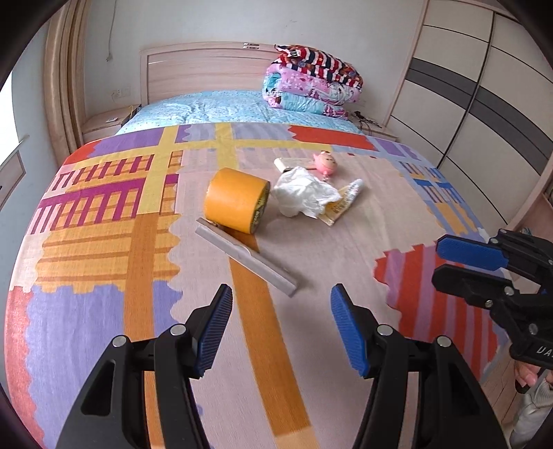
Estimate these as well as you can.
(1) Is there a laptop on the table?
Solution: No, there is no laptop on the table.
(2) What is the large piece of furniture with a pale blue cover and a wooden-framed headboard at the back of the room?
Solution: It is a bed.
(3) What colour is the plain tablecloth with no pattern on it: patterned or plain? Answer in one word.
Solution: Patterned
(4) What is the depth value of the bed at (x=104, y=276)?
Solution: The bed at (x=104, y=276) sits about 5.0 in away.
